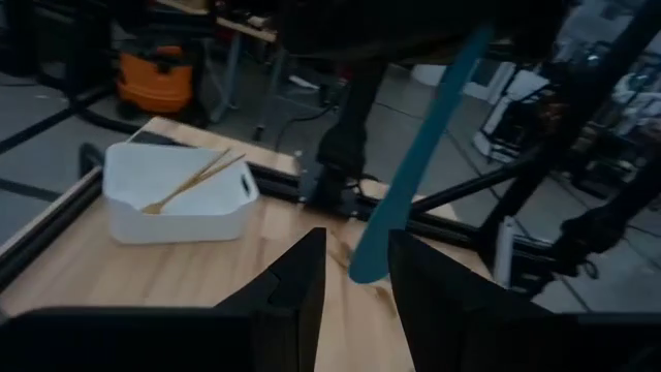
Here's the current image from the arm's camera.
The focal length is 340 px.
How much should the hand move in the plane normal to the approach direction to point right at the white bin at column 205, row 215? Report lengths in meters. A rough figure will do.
It's 0.19 m left and 0.14 m down in the gripper's frame.
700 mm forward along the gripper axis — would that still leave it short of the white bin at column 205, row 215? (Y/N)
N
